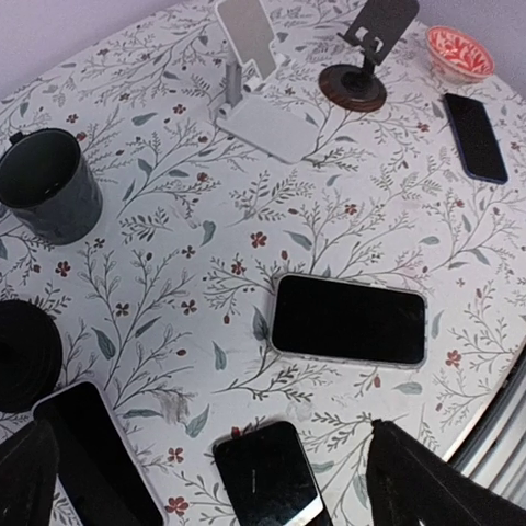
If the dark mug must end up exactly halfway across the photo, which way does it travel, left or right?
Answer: Right.
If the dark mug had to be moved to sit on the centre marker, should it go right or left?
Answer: Right.
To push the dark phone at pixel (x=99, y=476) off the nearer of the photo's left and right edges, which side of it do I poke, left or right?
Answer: Right.
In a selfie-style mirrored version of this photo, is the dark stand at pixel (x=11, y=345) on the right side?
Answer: Yes.
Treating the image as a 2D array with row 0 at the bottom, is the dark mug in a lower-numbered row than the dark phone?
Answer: No.
